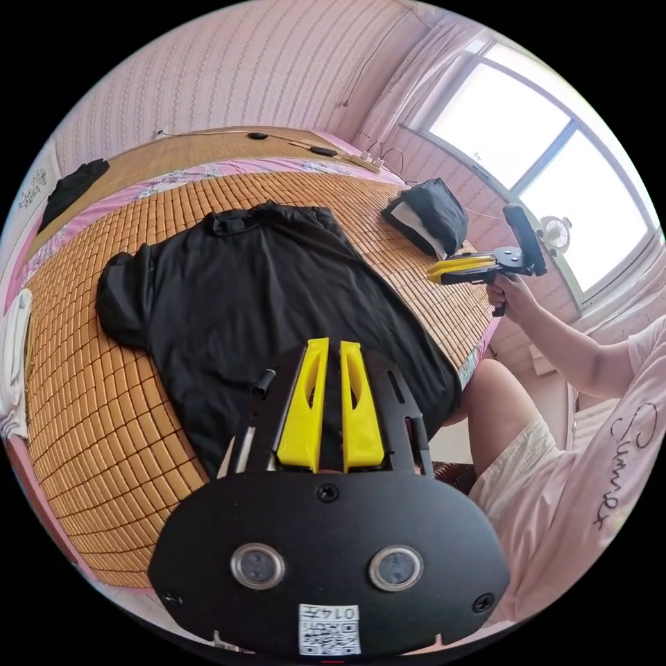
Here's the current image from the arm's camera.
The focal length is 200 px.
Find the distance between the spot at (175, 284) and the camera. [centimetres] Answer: 23.7 cm or so.
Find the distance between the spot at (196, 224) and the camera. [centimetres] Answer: 29.1 cm or so.
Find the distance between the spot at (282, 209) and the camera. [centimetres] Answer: 36.9 cm or so.
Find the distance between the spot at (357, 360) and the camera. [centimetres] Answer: 10.5 cm or so.
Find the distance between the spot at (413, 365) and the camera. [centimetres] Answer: 33.2 cm or so.
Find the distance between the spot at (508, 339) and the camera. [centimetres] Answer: 121.1 cm or so.
